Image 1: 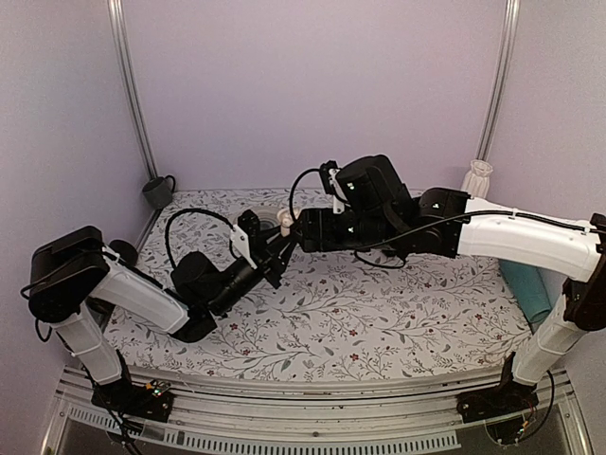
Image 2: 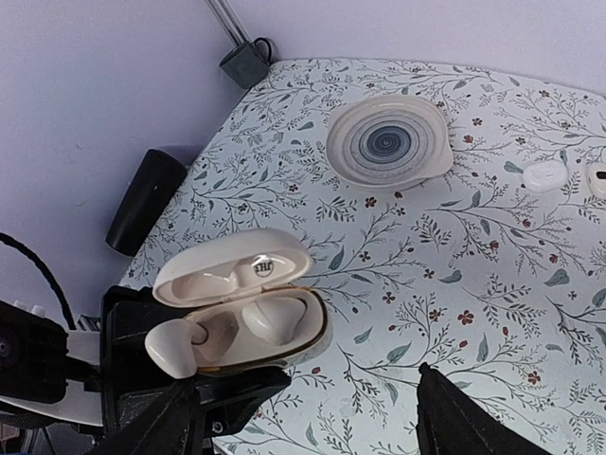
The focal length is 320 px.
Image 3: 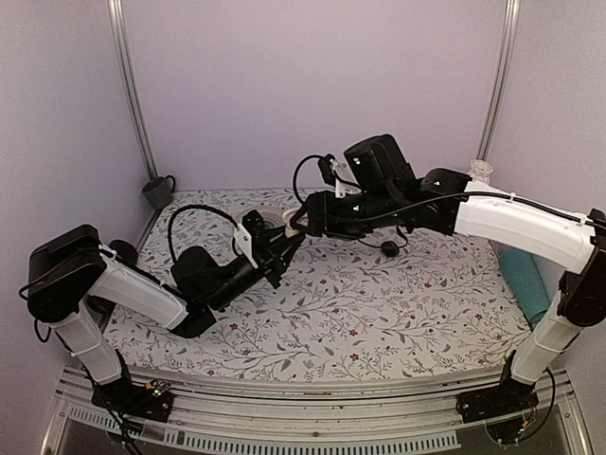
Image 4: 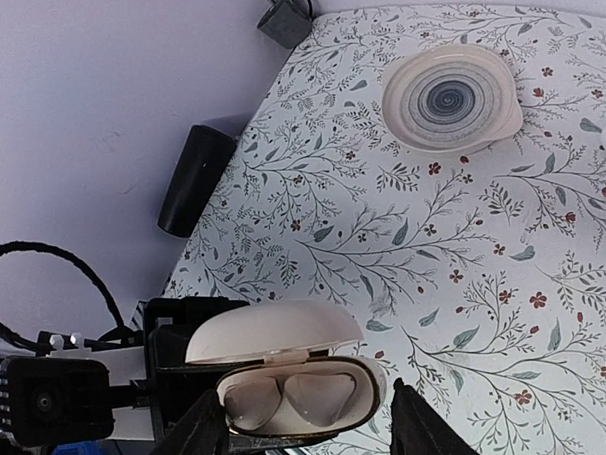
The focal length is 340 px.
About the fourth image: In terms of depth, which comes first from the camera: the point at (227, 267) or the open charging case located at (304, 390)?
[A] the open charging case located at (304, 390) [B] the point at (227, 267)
A
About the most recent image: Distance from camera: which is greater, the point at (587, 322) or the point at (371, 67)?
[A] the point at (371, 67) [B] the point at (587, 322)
A
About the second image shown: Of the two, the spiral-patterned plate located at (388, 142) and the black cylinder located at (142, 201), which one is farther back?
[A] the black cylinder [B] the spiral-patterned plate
A
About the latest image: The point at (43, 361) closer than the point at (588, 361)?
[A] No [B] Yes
B
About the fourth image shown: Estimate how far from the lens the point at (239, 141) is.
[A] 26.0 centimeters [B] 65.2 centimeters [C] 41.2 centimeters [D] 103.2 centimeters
B
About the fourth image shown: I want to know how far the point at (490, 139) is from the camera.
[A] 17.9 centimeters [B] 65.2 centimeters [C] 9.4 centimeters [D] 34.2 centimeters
D
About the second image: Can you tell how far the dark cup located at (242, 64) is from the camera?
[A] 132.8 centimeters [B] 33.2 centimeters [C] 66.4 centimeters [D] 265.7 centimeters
C
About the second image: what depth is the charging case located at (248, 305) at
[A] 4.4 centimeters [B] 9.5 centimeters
B
